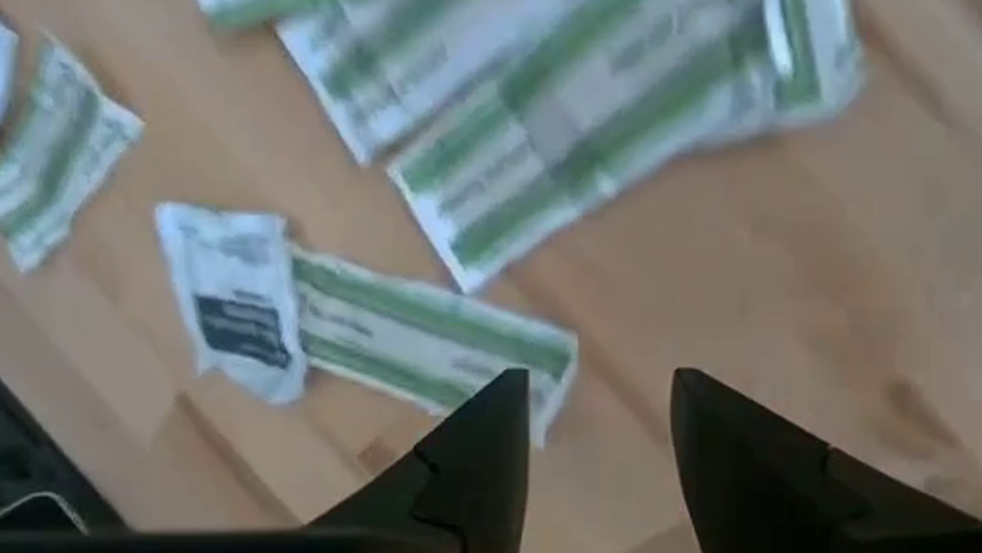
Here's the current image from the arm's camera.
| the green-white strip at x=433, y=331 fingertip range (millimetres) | 58 |
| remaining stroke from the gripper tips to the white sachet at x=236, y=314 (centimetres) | 6.8 |
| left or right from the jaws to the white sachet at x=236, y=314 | left |
